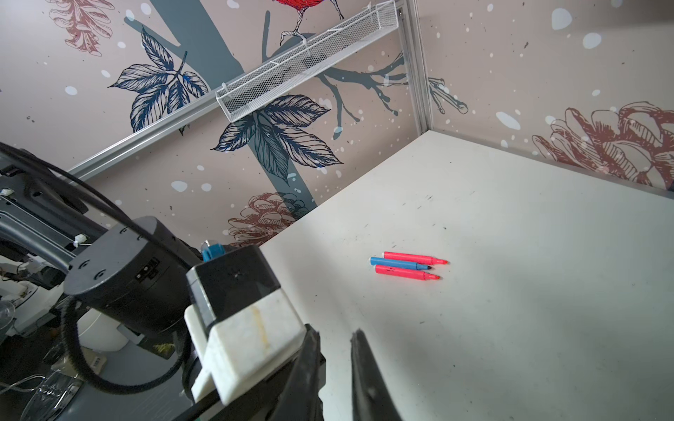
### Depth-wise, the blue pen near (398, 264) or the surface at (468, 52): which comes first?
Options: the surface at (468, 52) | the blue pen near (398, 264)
the blue pen near (398, 264)

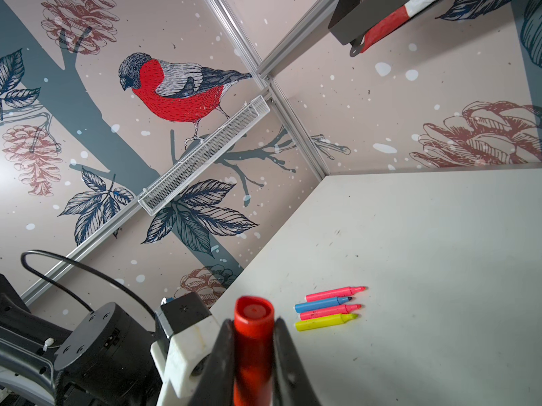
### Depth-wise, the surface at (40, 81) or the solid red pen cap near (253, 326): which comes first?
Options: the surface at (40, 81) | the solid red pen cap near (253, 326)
the solid red pen cap near (253, 326)

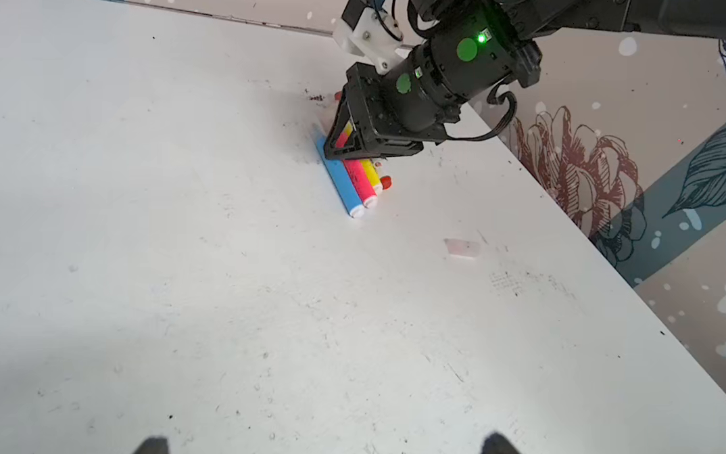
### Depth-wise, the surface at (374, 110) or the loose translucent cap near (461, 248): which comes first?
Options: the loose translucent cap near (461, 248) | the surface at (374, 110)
the surface at (374, 110)

